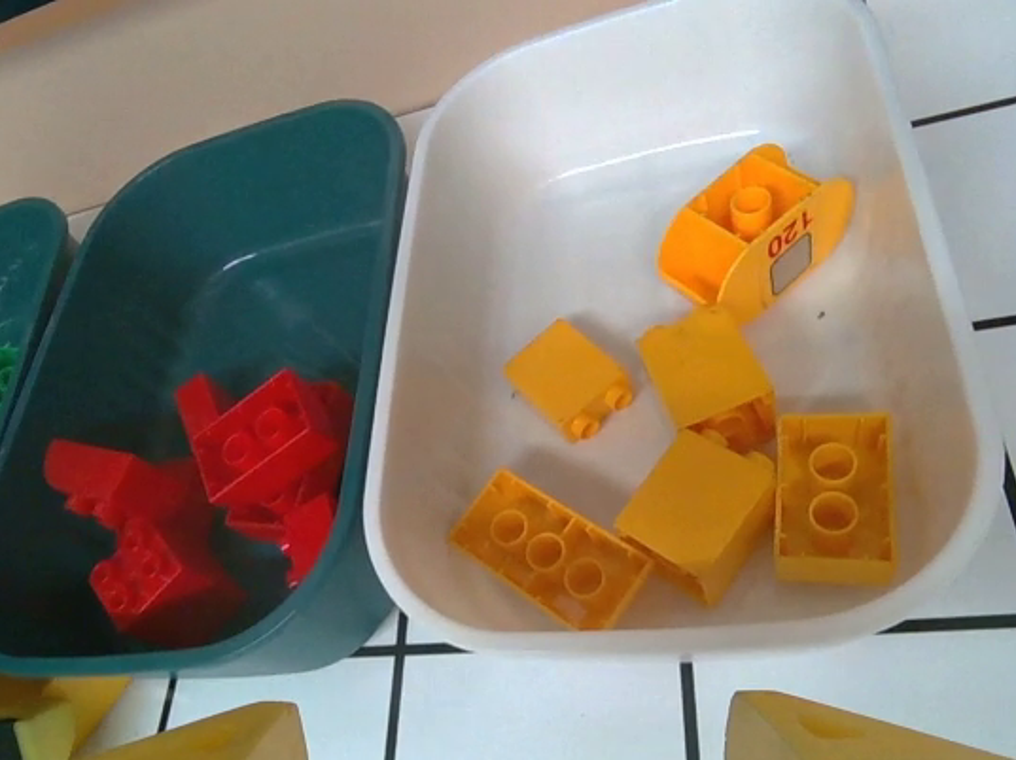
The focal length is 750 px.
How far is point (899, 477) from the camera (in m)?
0.216
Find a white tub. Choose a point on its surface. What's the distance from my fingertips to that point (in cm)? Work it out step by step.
Where the fingertips would meet: pixel (511, 737), depth ≈ 9.3 cm
White tub: pixel (560, 155), depth ≈ 32.6 cm
Ahead = object depth - fingertip depth = 32.6 - 9.3 = 23.3 cm
Right of the fingertips ≈ 2.7 cm
Down from the fingertips ≈ -16.8 cm
Total distance = sqrt(ahead^2 + right^2 + down^2) = sqrt(23.3^2 + 2.7^2 + (-16.8)^2) = 28.9 cm
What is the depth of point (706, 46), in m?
0.285
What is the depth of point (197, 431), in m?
0.300
